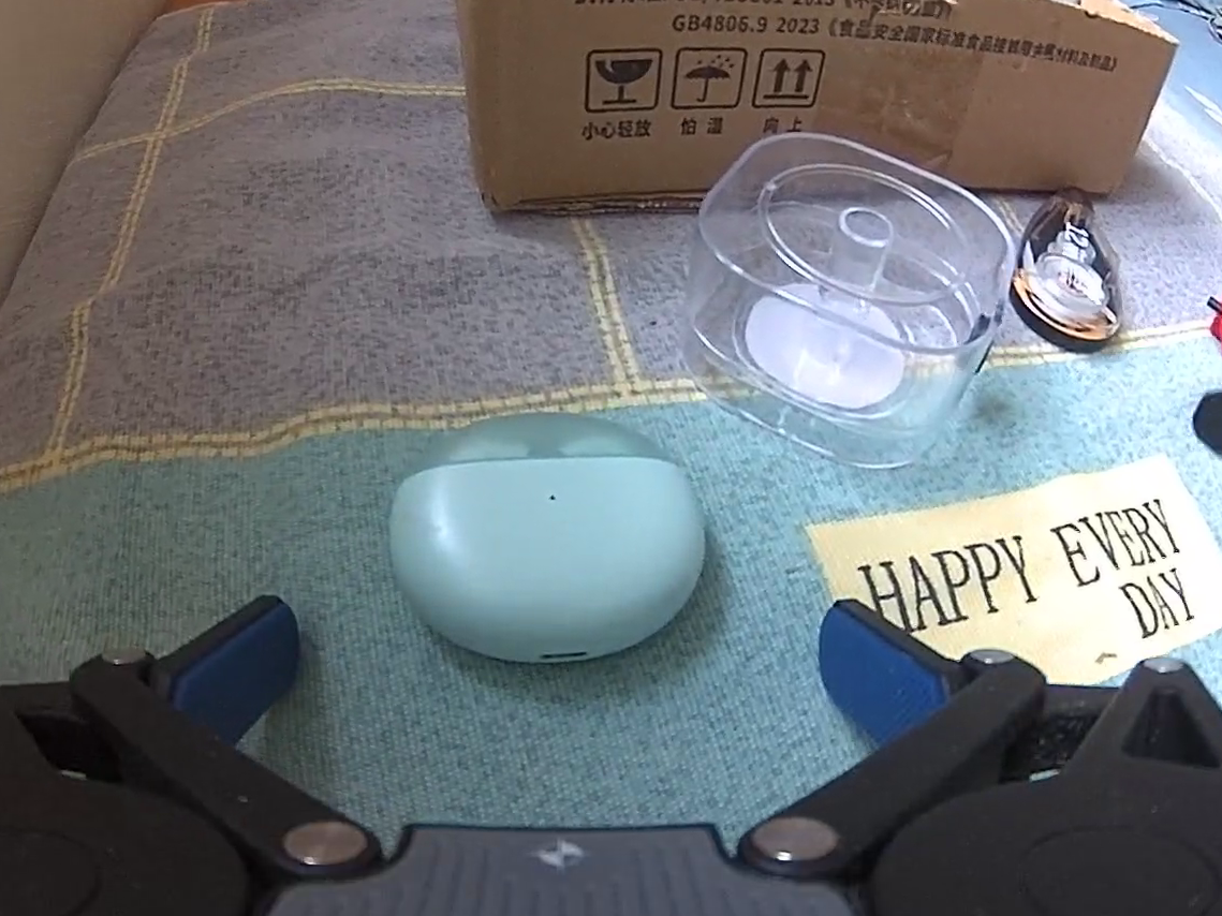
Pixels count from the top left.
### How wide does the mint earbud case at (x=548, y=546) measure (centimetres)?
about 6.0 centimetres

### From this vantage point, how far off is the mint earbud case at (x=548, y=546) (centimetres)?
about 14.1 centimetres

